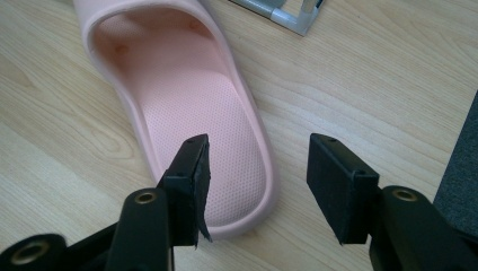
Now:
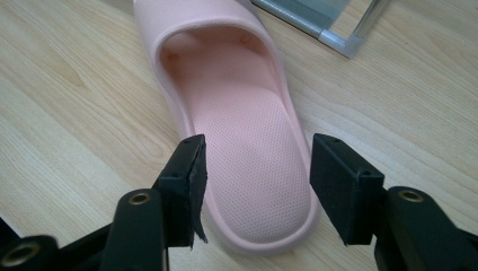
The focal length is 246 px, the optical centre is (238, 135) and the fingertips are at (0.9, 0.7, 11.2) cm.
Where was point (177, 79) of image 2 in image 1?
[123, 68]
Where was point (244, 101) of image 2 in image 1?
[194, 86]
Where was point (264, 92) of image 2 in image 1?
[214, 75]
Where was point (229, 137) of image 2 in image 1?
[180, 123]
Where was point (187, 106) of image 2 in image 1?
[135, 95]
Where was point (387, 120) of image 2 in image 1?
[343, 94]
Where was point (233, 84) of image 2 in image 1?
[183, 69]
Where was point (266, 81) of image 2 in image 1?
[216, 65]
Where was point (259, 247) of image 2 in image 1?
[221, 230]
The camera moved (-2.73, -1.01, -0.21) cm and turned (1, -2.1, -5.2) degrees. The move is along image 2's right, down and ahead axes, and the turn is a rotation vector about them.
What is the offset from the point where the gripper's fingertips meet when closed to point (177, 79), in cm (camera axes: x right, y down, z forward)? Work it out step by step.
Same point in image 1: (123, 68)
Lens distortion: small
With the camera's turn undone = (123, 68) rotated by (-1, 2.1, 5.2) degrees = (140, 64)
Disparity in x = 140 - 177 = -37 px
Pixels from centre = 140 - 238 = -98 px
Depth = (focal length * move right - pixels from centre * move ahead) / disparity = (246 * (-2.73) - (-98) * (-0.21)) / (-37) = (-671.58 - 20.58) / (-37) = -692.16 / (-37) = 18.7 cm
Right of the camera = (x - centre x) * depth / focal length = (177 - 238) * 18.7 / 246 = -4.6 cm
Down from the camera = (y - centre y) * depth / focal length = (79 - 135) * 18.7 / 246 = -4.3 cm
From the fingertips = (right, down, depth) - fingertips = (-4.6, -4.3, 18.7) - (0.9, 0.7, 11.2) = (-5.5, -5.0, 7.5) cm
Between the fingers? no
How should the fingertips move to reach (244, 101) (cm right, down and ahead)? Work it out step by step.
Same point in image 1: (194, 86)
Lens distortion: small
With the camera's turn undone = (194, 86) rotated by (-1, 2.1, 5.2) degrees = (208, 87)
Disparity in x = 208 - 244 = -36 px
Pixels from centre = 208 - 238 = -30 px
Depth = (focal length * move right - pixels from centre * move ahead) / disparity = (246 * (-2.73) - (-30) * (-0.21)) / (-36) = (-671.58 - 6.3) / (-36) = -677.88 / (-36) = 18.8 cm
Right of the camera = (x - centre x) * depth / focal length = (244 - 238) * 18.8 / 246 = 0.5 cm
Down from the camera = (y - centre y) * depth / focal length = (101 - 135) * 18.8 / 246 = -2.6 cm
From the fingertips = (right, down, depth) - fingertips = (0.5, -2.6, 18.8) - (0.9, 0.7, 11.2) = (-0.4, -3.3, 7.6) cm
Between the fingers? no
